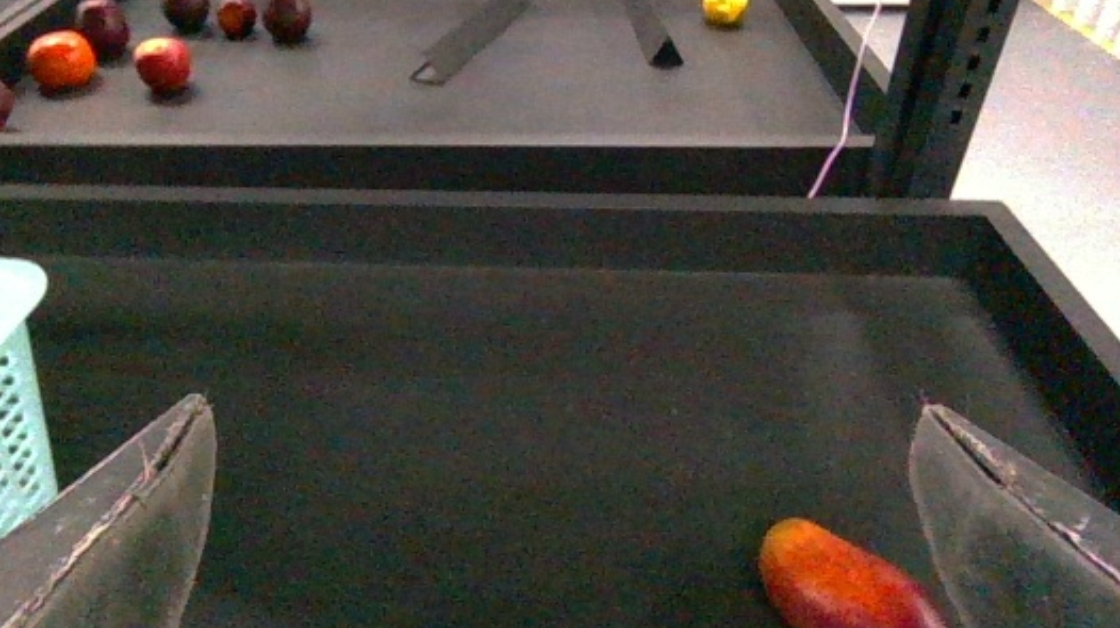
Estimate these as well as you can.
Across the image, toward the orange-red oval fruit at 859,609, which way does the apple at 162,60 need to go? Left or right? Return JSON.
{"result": "right"}
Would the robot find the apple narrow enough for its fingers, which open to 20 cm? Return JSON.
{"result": true}
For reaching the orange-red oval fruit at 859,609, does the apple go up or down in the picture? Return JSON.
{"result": "down"}
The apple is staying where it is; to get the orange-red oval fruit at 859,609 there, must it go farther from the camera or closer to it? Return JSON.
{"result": "farther"}
